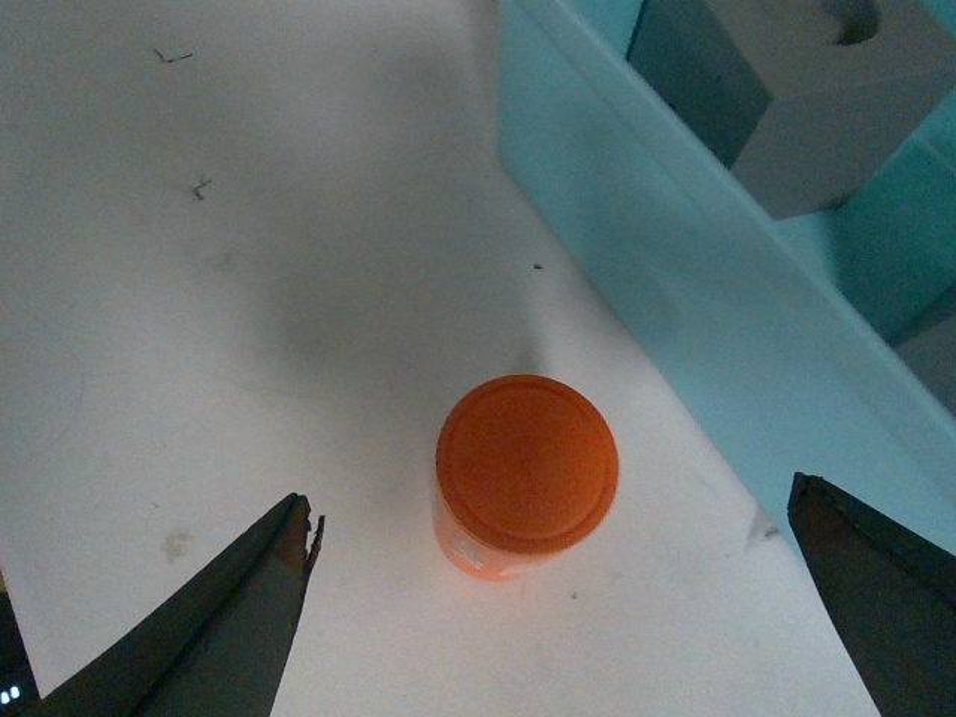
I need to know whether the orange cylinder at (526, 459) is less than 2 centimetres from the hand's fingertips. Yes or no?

no

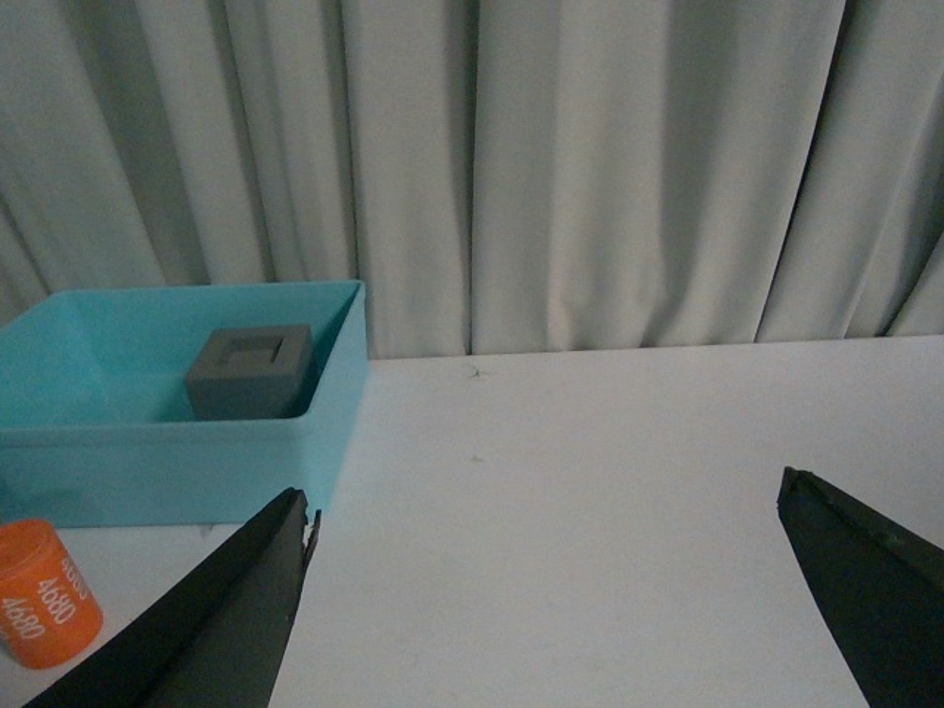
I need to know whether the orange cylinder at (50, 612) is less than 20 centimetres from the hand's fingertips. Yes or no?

no

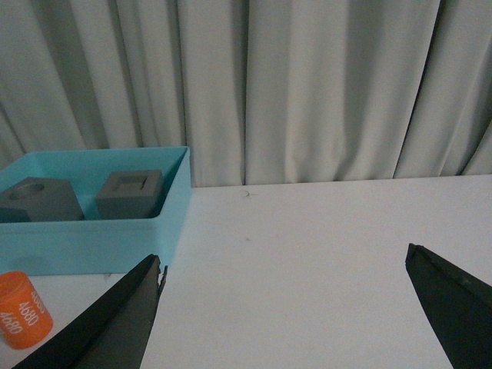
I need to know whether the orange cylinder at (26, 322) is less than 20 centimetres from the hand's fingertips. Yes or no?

no

